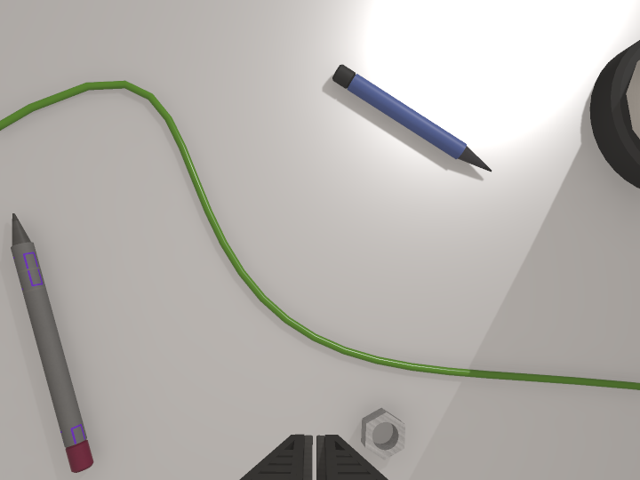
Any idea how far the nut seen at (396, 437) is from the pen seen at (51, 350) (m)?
0.166 m
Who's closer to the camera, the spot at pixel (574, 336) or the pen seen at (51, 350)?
the pen seen at (51, 350)
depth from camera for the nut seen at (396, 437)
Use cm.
24.6 cm
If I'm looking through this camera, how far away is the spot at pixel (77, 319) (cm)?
24.0 cm
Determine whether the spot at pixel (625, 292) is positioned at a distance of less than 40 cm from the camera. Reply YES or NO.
YES
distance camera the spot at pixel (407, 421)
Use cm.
25.4 cm
